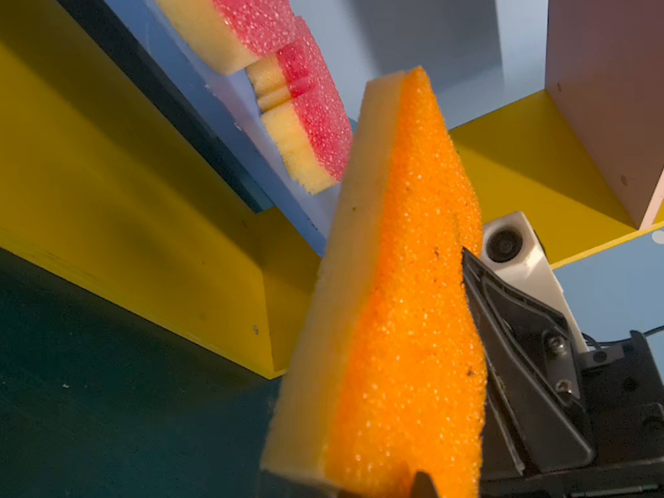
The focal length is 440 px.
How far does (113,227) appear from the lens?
0.306 metres

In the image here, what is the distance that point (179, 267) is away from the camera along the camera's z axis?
14.03 inches

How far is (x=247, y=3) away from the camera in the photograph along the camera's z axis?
0.171 meters

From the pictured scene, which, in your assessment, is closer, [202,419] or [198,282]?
[202,419]

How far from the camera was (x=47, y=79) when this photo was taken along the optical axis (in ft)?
0.968

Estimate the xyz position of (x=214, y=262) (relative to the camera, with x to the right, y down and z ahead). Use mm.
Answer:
(-102, 11, 409)

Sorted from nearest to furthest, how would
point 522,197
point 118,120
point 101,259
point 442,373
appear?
1. point 442,373
2. point 101,259
3. point 118,120
4. point 522,197

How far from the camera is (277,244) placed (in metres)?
0.508

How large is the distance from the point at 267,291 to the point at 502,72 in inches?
14.73

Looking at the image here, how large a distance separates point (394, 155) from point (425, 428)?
0.211ft

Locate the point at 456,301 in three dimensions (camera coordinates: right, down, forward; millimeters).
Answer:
(38, 15, 129)

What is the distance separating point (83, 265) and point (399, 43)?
369mm

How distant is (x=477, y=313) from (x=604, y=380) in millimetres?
70

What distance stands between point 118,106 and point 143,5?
22.5 cm

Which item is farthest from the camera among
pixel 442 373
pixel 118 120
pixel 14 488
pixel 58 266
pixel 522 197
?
pixel 522 197

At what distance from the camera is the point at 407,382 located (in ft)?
0.312

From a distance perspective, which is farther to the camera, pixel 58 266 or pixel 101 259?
pixel 101 259

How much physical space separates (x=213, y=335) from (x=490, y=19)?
1.369 ft

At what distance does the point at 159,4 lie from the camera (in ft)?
0.534

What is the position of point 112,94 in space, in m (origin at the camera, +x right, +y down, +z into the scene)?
(-0.163, -0.110, 0.354)

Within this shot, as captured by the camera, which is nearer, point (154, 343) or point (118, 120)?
point (154, 343)

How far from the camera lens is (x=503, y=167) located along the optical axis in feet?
1.457

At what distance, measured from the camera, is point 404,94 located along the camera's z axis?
128 mm
